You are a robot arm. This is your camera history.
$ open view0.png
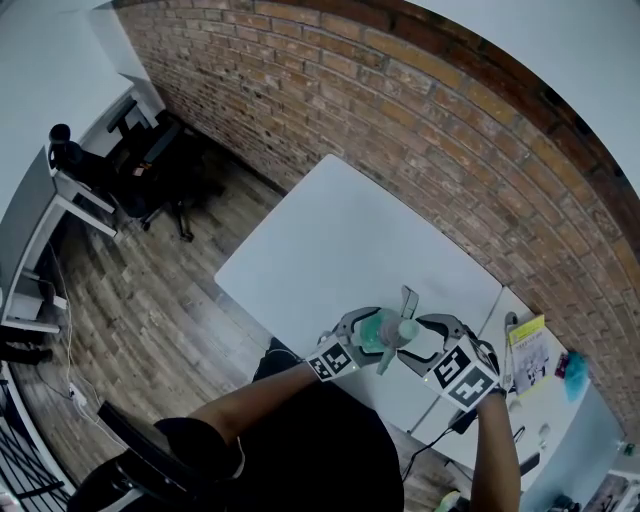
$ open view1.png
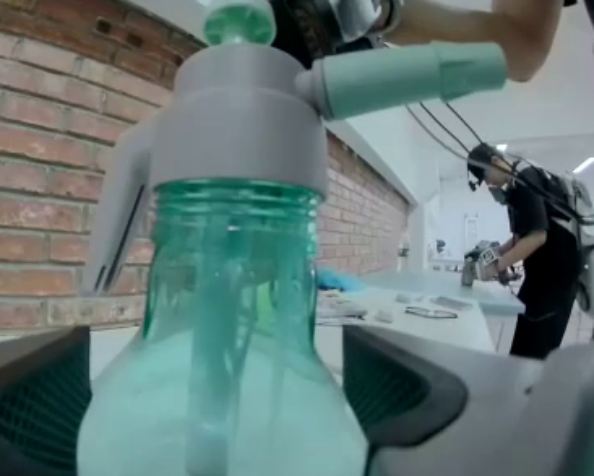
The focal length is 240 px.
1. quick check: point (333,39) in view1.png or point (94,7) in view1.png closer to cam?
Point (333,39) in view1.png, I think.
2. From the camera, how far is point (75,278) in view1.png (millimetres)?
About 310 millimeters.
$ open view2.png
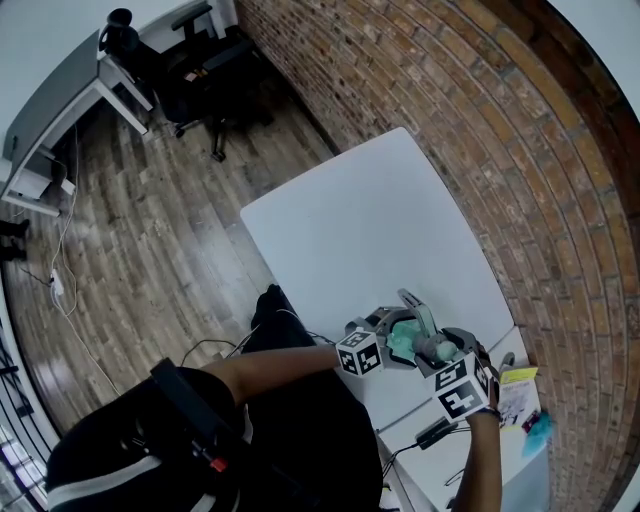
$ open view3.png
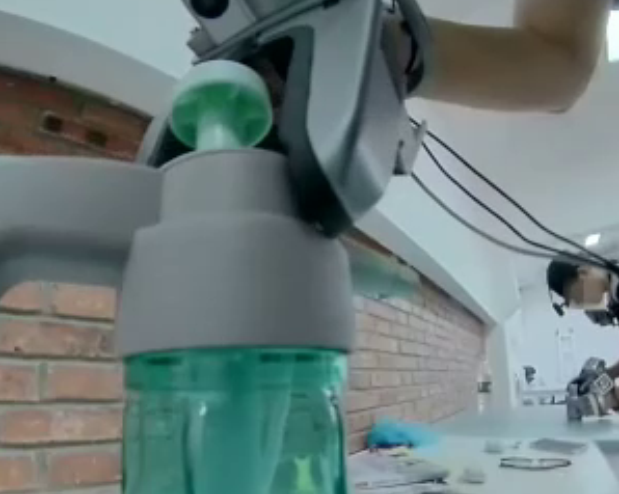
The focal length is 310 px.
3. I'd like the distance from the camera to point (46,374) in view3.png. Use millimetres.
It's 288 millimeters away.
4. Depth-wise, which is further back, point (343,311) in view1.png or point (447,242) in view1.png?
The more distant is point (447,242) in view1.png.
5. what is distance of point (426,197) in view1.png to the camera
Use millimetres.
The camera is 3066 millimeters from point (426,197) in view1.png.
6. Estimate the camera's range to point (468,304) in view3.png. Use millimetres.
Maybe 1975 millimeters.
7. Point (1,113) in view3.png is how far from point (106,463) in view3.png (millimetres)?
That's roughly 562 millimeters.
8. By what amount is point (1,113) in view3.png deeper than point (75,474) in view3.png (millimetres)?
by 101 millimeters
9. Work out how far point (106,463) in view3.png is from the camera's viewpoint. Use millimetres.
Depth: 293 millimeters.
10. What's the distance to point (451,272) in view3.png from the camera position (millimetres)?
Looks like 1446 millimeters.
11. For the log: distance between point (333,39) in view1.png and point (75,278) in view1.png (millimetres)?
Looks like 482 millimeters.
